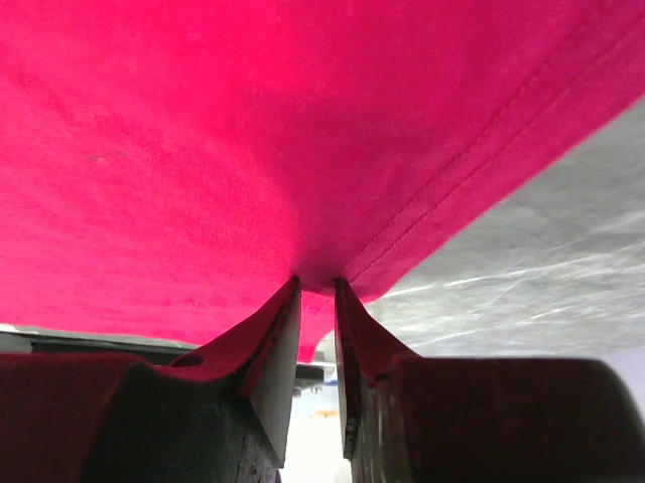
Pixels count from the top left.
[INFO] distance from camera to the spot at pixel 533,447: 29 millimetres
[INFO] viewer distance to the spot at pixel 178,117: 77 millimetres
[INFO] estimated depth of the spot at pixel 552,230: 115 millimetres
[INFO] measured distance the spot at pixel 552,230 to the spot at pixel 246,189: 88 millimetres
